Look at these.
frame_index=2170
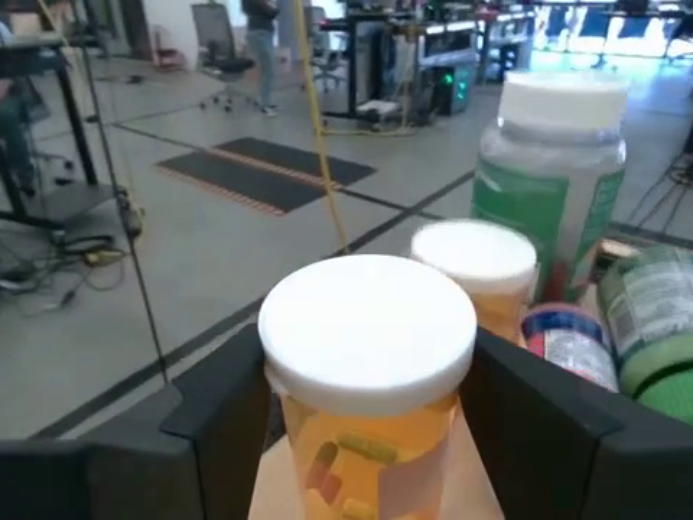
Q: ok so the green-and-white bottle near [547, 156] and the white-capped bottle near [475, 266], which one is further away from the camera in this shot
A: the green-and-white bottle
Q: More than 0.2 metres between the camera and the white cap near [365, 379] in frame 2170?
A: nope
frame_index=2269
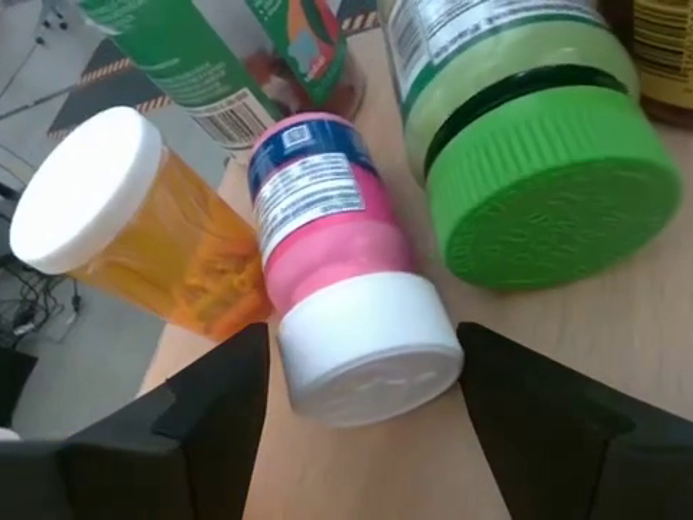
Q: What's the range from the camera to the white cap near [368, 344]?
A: approx. 0.087 metres
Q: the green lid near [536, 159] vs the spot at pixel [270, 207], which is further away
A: the spot at pixel [270, 207]
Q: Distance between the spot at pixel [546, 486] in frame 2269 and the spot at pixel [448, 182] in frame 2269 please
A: approx. 0.054 metres
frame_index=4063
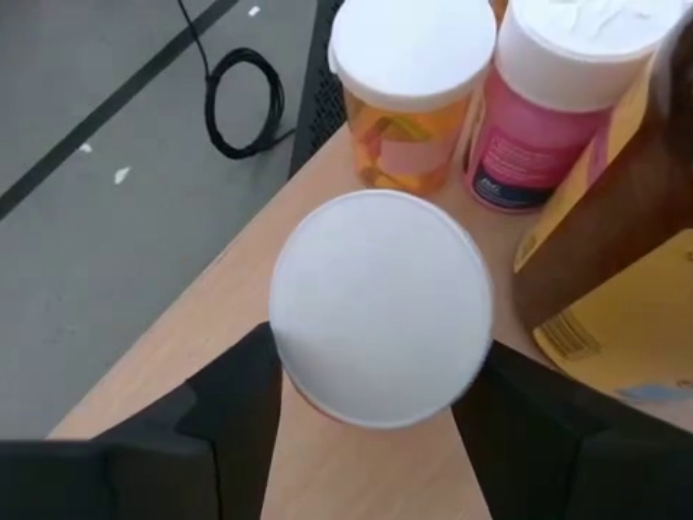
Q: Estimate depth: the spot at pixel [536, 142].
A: approx. 0.135 metres
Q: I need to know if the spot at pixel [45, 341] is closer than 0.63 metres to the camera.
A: nope
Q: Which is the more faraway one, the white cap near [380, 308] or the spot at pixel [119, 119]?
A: the spot at pixel [119, 119]
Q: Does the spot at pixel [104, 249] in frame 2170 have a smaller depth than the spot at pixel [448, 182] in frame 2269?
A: nope
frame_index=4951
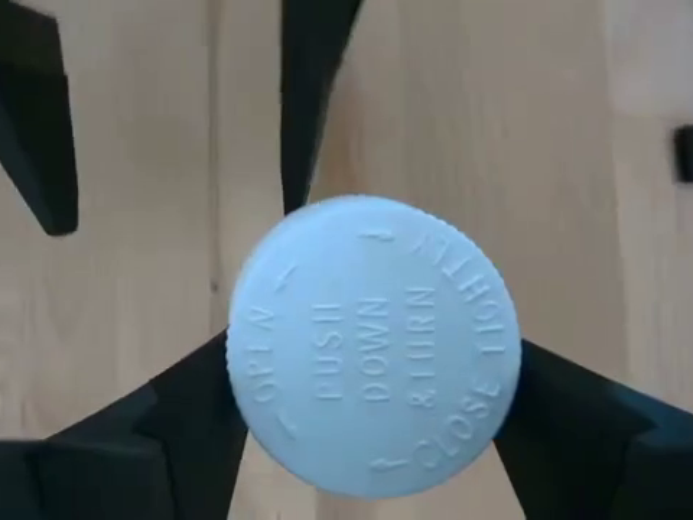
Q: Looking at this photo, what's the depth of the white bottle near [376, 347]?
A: approx. 0.080 metres
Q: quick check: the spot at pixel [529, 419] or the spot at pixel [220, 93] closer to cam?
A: the spot at pixel [529, 419]
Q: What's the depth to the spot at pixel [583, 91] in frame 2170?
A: approx. 0.191 metres
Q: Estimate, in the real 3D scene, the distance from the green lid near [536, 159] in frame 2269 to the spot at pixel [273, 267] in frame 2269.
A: approx. 0.061 metres
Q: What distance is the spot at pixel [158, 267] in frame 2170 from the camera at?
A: approx. 2.186 metres
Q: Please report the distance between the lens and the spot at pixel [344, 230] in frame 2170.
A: approx. 2.563 metres
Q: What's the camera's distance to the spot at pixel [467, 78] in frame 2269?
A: approx. 0.091 metres
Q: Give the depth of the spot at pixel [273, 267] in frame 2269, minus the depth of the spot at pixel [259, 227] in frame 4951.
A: -0.108 metres
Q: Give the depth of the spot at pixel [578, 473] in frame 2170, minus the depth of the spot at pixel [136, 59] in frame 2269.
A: -0.074 metres
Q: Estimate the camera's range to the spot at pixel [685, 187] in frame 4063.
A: approx. 0.078 metres
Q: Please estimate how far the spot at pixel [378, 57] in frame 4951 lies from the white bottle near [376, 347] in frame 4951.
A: approx. 0.182 metres
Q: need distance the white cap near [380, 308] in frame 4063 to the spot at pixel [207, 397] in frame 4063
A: approx. 0.036 metres
